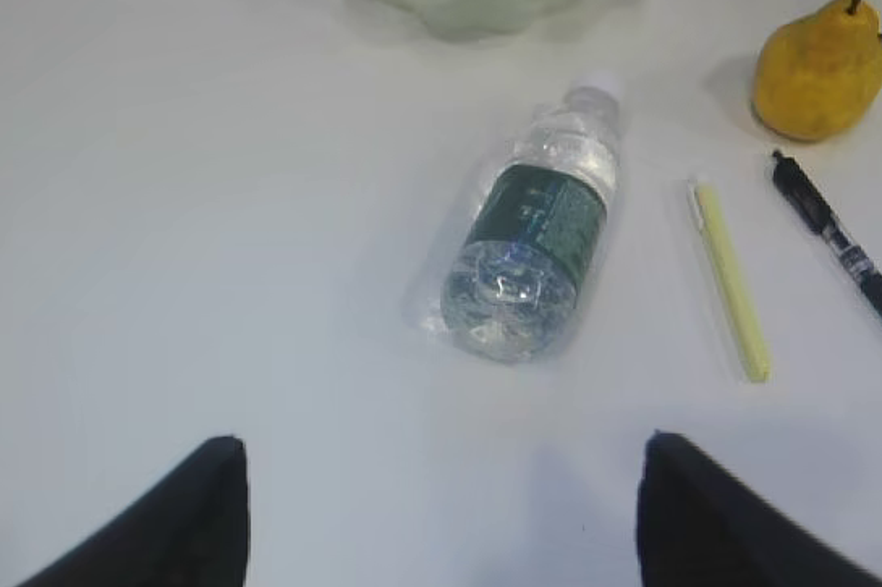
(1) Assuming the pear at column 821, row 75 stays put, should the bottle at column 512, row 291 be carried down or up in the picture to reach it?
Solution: Up.
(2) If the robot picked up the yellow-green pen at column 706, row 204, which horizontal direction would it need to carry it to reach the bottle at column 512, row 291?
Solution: Left.
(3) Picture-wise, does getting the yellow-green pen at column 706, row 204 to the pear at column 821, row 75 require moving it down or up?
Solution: Up.
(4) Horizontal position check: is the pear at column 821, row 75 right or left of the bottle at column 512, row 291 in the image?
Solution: Right.
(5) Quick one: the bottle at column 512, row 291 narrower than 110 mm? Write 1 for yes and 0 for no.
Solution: 1
